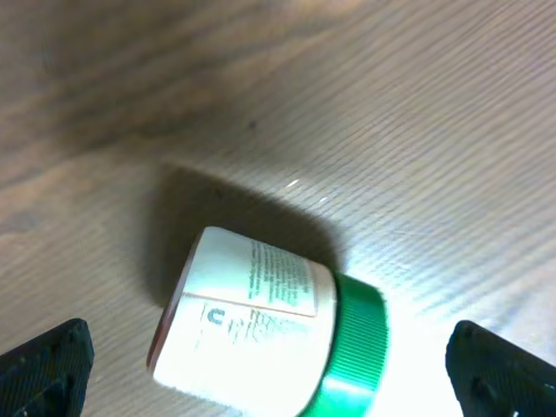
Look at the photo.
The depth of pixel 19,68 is 17 cm.
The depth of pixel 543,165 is 21 cm.
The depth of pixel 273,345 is 13 cm.
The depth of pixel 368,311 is 15 cm.
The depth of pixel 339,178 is 19 cm.
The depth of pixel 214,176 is 19 cm.
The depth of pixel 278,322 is 14 cm.
